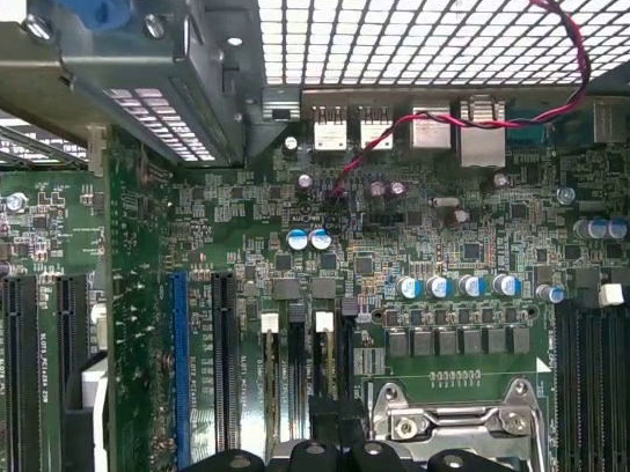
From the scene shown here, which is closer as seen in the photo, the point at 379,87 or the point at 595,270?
the point at 379,87

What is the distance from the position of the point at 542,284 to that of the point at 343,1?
151mm

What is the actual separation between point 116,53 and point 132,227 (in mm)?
64

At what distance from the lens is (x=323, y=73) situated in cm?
14.5

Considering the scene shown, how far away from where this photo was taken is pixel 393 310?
193mm

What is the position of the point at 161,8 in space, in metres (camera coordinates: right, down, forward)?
(-0.027, -0.040, 0.080)

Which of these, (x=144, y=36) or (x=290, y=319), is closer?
(x=144, y=36)

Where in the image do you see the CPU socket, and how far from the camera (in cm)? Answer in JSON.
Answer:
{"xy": [456, 421], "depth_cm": 19.0}

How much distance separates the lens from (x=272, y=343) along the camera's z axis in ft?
0.604

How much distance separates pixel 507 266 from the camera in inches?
7.75

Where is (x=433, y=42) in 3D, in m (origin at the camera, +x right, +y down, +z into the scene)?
(0.032, -0.052, 0.124)

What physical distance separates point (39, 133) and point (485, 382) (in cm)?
19.1

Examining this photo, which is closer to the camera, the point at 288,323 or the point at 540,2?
the point at 540,2

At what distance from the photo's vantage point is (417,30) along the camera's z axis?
0.116 meters

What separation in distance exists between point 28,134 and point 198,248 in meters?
0.074

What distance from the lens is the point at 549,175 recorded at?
20.0cm

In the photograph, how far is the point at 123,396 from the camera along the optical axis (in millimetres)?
123

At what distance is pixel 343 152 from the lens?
0.182 metres
